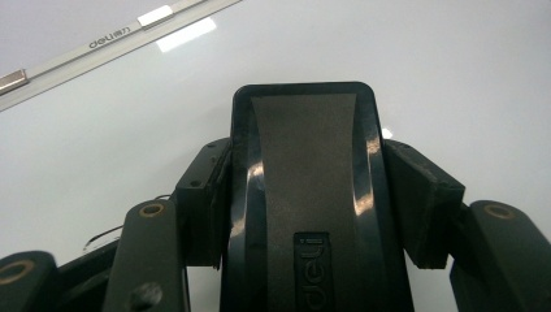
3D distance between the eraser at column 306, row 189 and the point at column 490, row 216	4 cm
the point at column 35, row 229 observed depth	11 cm
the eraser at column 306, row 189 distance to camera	8 cm
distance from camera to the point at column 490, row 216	6 cm
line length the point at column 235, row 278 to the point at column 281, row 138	4 cm
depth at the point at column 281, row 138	9 cm
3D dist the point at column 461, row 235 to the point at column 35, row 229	15 cm
